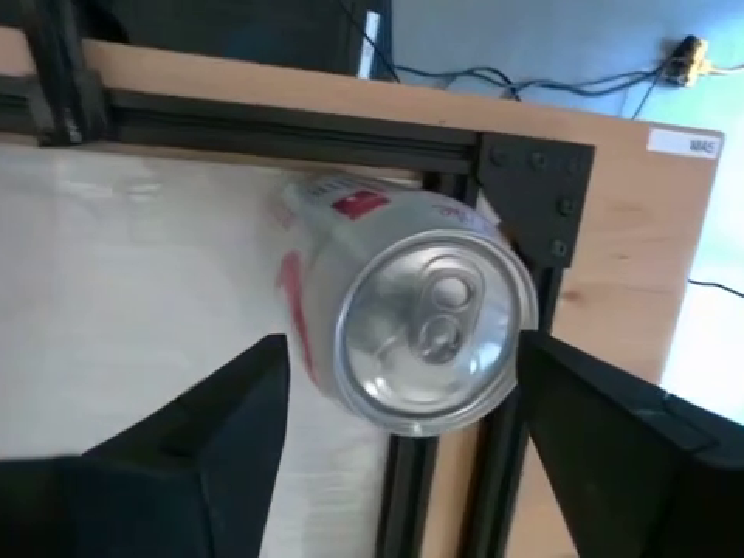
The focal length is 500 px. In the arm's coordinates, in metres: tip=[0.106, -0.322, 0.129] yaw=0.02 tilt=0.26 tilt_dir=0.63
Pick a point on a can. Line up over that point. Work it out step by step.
Can: at (405, 284)
Where the gripper would land: (381, 338)
Error right in the image: about 0.006 m
Error up in the image: about 0.013 m
Image right, in the arm's axes = (cos(yaw), sin(yaw)) = (cos(0.02), sin(0.02)) = (1.000, 0.020)
Image up, in the arm's axes = (-sin(yaw), cos(yaw)) = (-0.020, 1.000)
Move = error right * image right + error up * image up = 0.006 * (1.000, 0.020) + 0.013 * (-0.020, 1.000) = (0.006, 0.013) m
Target = tip + move = (0.106, -0.322) + (0.006, 0.013) = (0.112, -0.309) m
Distance to move = sqrt(0.006^2 + 0.013^2) = 0.014 m
Lined up already (within 0.02 m)? 0.014 < 0.02, so yes
